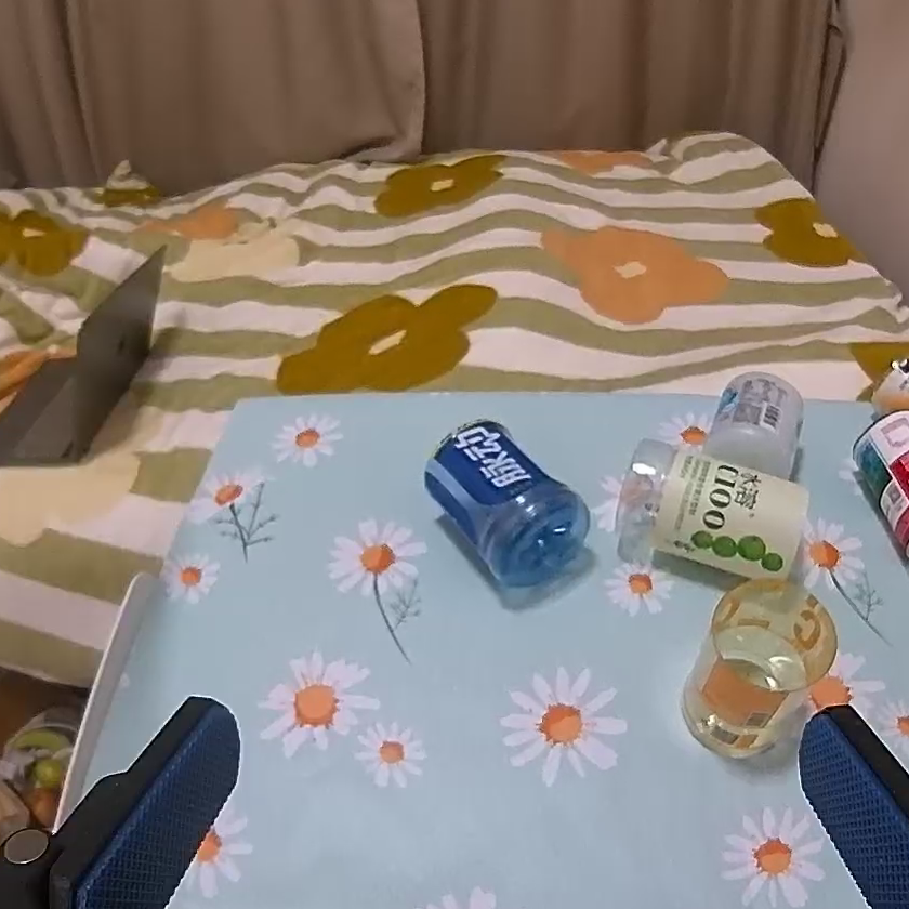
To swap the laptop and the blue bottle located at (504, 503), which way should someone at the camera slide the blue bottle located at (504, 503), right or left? left
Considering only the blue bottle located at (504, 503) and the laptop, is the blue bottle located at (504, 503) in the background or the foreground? the foreground
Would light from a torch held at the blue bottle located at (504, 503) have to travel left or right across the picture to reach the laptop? left
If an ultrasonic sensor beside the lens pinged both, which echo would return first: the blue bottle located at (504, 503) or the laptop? the blue bottle
